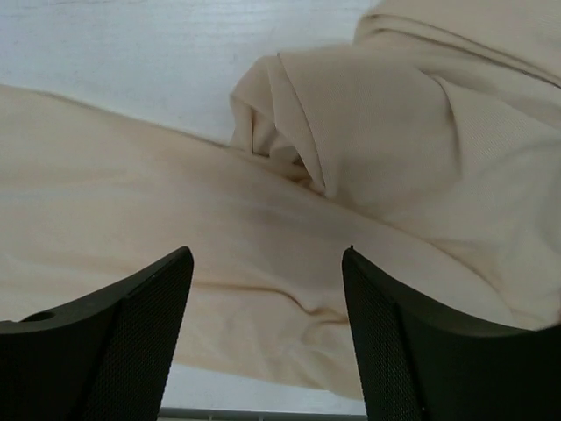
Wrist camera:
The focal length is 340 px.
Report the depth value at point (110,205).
about 24.5 centimeters

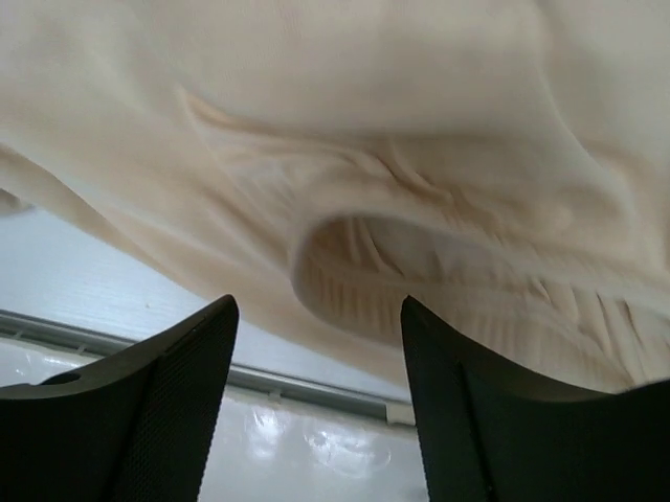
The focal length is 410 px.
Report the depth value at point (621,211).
about 16.4 centimeters

